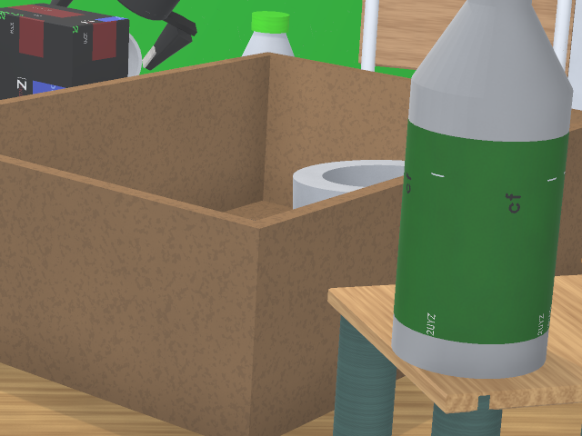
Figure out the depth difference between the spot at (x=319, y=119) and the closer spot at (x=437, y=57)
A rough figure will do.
roughly 0.62 m
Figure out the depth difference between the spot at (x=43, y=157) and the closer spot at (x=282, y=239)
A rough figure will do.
roughly 0.27 m
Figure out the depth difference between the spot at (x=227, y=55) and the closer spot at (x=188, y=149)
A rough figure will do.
roughly 3.57 m
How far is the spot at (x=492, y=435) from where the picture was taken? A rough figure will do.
roughly 0.67 m
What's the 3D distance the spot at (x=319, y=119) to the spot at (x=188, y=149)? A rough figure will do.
roughly 0.11 m
